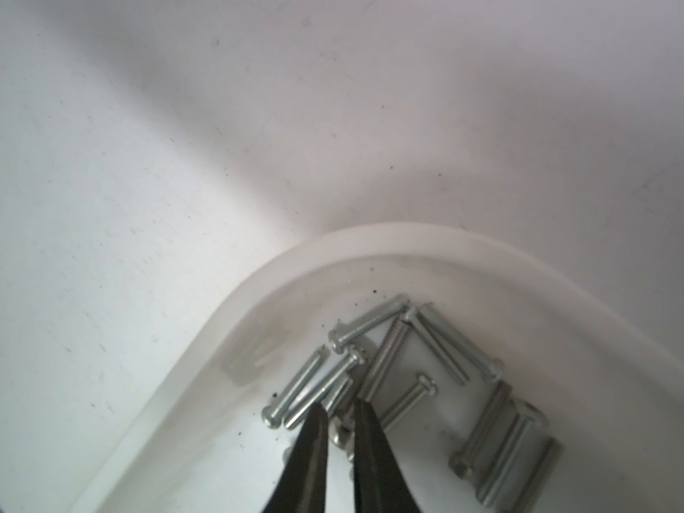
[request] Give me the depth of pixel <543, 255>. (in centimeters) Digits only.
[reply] 11.1
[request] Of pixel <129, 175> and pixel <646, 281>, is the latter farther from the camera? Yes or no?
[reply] No.
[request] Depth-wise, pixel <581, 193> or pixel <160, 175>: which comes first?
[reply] pixel <581, 193>
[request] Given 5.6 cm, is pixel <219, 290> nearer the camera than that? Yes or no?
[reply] No.
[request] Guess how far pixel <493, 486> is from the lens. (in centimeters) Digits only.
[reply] 10.6
